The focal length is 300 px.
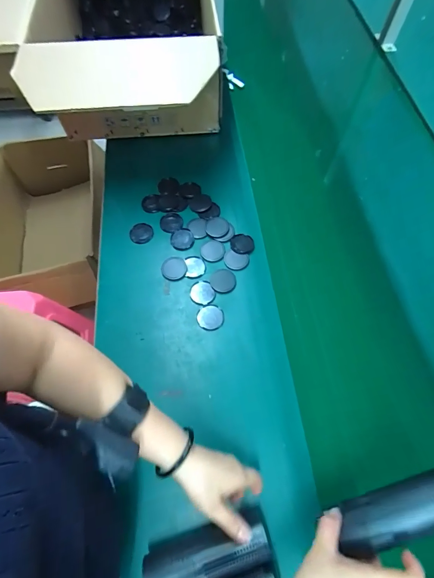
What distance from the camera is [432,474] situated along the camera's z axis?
35.3cm

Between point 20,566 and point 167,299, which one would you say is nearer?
point 20,566

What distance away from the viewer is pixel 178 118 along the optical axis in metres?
0.743

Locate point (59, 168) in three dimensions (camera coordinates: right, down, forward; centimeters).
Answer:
(-72.8, -55.9, 139.3)

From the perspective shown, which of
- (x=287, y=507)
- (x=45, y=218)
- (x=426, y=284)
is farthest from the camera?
(x=426, y=284)

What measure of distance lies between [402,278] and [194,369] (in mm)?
1508

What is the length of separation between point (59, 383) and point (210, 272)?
1.198 feet

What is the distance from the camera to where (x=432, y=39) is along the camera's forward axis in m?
1.121

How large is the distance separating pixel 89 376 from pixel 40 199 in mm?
1407

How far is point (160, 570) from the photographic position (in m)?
0.382

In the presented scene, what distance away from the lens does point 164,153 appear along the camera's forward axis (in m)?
0.822

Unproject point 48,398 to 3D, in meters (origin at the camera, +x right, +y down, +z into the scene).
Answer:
(-0.169, 0.110, 0.303)

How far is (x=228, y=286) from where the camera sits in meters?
0.598

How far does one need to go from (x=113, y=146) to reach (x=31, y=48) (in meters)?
0.241

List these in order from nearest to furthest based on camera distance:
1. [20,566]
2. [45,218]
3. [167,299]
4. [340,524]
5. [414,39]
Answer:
[20,566], [340,524], [167,299], [414,39], [45,218]

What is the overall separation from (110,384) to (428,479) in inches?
15.13

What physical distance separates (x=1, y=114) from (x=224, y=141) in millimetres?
1867

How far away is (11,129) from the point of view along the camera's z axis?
1909 millimetres

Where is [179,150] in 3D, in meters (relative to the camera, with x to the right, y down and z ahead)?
(-0.102, -0.378, 0.819)

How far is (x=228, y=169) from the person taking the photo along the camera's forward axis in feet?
2.771

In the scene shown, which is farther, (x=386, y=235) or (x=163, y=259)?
(x=386, y=235)

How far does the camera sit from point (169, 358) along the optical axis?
1.760 feet

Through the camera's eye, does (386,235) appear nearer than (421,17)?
No
